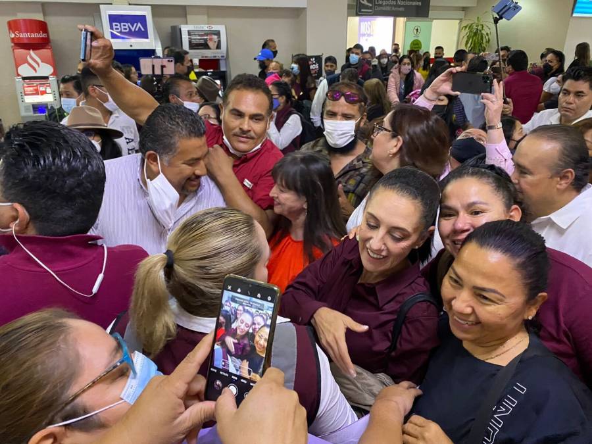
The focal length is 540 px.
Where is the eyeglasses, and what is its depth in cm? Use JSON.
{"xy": [106, 372], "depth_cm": 61.0}
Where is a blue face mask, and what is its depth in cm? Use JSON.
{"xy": [130, 387], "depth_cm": 63.5}
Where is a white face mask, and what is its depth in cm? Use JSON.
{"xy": [162, 198], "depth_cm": 110.8}
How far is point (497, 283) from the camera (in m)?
0.736
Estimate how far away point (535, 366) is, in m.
0.720
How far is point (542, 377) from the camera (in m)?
0.707
